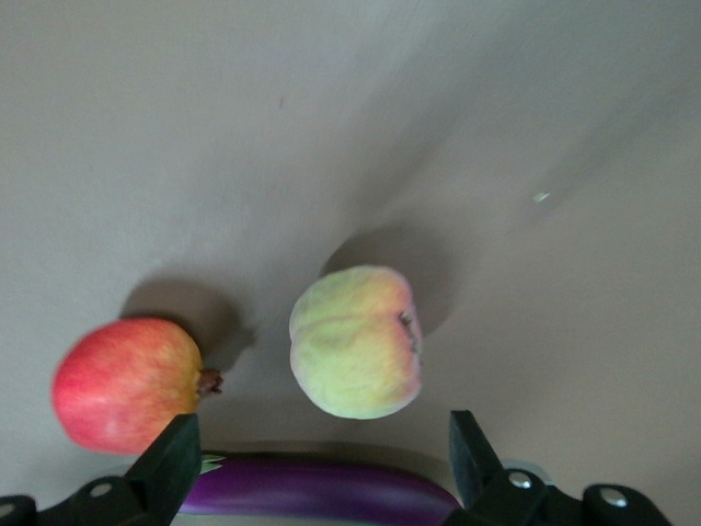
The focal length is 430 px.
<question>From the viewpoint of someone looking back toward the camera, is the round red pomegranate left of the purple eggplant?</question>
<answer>No.</answer>
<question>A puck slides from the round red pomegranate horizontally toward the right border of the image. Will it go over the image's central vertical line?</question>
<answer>Yes.</answer>
